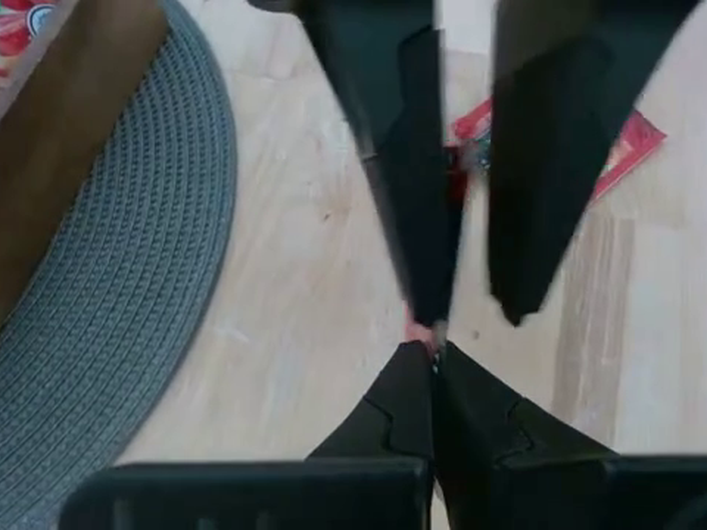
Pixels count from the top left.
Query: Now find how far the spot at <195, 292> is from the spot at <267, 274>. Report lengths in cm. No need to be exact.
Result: 3 centimetres
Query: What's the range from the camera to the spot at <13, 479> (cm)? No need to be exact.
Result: 18 centimetres
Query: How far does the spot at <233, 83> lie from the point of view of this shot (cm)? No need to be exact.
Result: 24 centimetres
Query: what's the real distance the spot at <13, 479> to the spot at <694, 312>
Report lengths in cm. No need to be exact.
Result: 27 centimetres
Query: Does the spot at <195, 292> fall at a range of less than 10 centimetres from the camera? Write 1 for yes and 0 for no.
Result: 0
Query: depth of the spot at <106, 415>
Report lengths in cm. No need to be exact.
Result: 19 centimetres
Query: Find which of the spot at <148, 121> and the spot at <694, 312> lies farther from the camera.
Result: The spot at <148, 121>
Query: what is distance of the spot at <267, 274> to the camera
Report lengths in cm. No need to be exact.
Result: 20 centimetres
